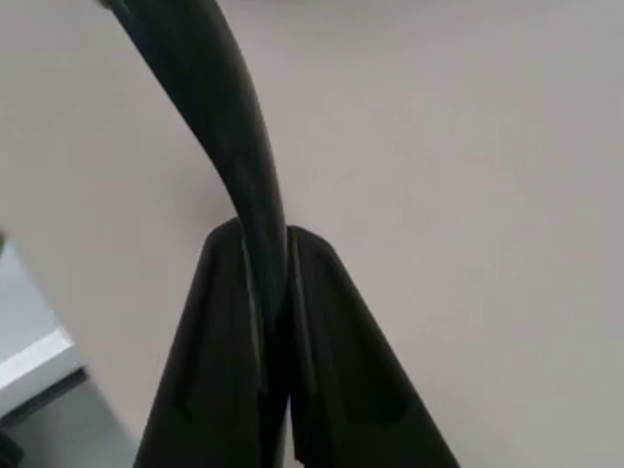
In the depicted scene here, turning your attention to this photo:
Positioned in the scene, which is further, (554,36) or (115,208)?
(554,36)

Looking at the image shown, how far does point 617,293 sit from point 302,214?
149 millimetres

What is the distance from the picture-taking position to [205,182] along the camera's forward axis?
0.739ft

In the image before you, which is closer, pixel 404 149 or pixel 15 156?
pixel 15 156

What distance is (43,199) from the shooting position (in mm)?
200

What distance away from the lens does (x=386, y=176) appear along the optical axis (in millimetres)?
257

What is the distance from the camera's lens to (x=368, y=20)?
0.933ft

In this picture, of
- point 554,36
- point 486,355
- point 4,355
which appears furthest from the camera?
point 4,355

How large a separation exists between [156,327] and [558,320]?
0.169 metres

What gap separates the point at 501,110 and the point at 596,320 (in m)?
0.103

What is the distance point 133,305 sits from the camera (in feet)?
0.654

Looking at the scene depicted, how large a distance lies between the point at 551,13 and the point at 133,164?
23.8 cm

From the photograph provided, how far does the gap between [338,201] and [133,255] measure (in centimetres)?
8.6

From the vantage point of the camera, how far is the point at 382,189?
0.254 metres

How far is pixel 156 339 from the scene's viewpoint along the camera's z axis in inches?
7.82

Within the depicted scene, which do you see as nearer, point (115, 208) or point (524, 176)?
point (115, 208)

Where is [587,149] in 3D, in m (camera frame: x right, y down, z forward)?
(0.129, -0.040, 0.305)

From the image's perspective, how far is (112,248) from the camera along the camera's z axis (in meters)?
0.204

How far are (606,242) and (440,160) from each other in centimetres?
8.7

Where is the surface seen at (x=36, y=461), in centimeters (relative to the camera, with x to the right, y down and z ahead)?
(-42.6, 35.4, 84.6)

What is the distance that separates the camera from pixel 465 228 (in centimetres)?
26.2

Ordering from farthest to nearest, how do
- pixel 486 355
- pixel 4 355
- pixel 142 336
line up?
1. pixel 4 355
2. pixel 486 355
3. pixel 142 336

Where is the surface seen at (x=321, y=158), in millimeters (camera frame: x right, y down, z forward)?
(3, -31, 248)
